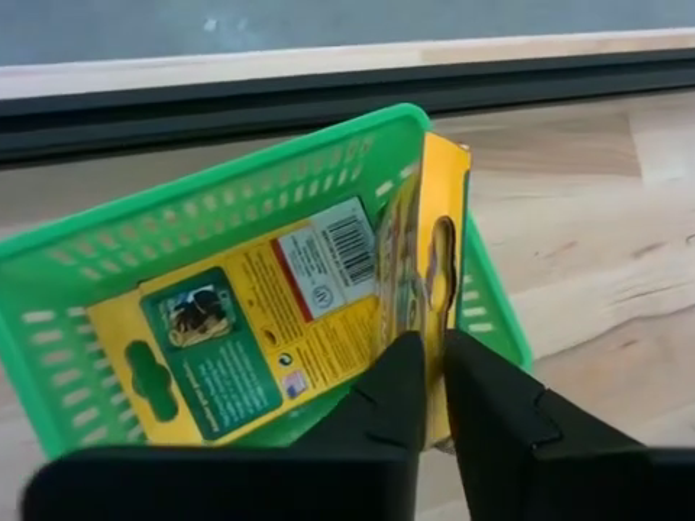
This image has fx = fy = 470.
Give the depth of the spot at (55, 216) relative to the camera.
(a) 196mm (b) 390mm (c) 1539mm (d) 775mm
a
Give the depth of the green basket @ (26, 275) relative to the camera.
(a) 34mm (b) 306mm (c) 147mm (d) 71mm
c
Give the depth of the spot at (545, 181) relative to the camera.
(a) 423mm (b) 1306mm (c) 241mm (d) 744mm
c
Give the depth of the flat yellow crayon box @ (423, 275) relative to the camera.
(a) 184mm (b) 51mm (c) 97mm
c
Give the depth of the spot at (674, 212) relative to the camera.
(a) 473mm (b) 258mm (c) 865mm
b
